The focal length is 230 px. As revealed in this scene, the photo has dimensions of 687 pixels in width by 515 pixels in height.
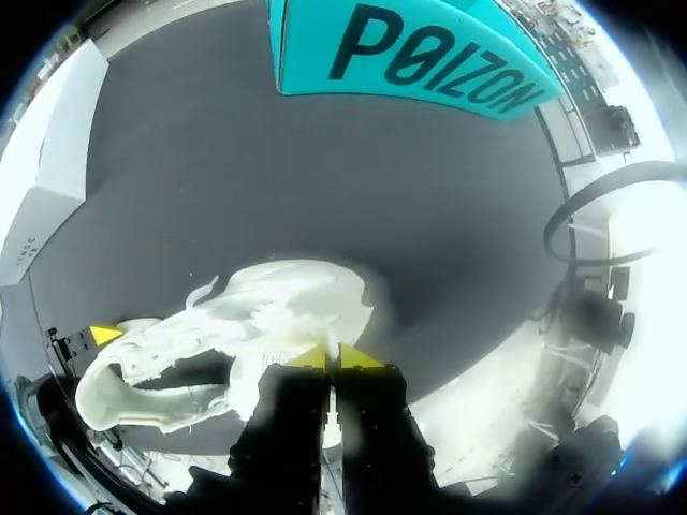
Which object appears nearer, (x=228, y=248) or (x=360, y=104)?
(x=228, y=248)

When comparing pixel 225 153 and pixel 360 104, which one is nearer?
pixel 225 153

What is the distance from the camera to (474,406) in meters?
0.30

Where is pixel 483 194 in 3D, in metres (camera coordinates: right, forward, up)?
(0.206, 0.260, 0.090)

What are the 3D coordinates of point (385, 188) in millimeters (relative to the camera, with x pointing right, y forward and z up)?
(51, 225, 74)

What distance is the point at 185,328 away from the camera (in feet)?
0.51

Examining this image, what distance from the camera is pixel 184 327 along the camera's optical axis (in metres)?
0.16

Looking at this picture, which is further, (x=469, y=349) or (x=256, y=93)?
(x=469, y=349)

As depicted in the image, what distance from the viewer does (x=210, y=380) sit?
189 millimetres

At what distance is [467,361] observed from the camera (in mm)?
267

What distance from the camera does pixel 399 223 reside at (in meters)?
0.23

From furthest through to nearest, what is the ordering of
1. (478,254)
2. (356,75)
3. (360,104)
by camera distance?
(478,254), (360,104), (356,75)

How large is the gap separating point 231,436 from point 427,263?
321 mm

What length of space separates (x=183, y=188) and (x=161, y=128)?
3.58 inches

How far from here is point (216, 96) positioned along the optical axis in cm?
17.9

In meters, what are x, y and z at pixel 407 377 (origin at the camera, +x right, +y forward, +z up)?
(0.087, 0.243, -0.146)

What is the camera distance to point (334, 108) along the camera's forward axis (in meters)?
0.21

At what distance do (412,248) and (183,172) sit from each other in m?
0.25

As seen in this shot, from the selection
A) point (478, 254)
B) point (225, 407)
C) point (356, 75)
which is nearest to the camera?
point (225, 407)

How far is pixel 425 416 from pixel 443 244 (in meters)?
0.27

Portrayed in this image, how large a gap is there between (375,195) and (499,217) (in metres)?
0.21

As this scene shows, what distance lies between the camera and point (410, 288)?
0.773 feet

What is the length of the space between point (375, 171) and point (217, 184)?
15.9 cm
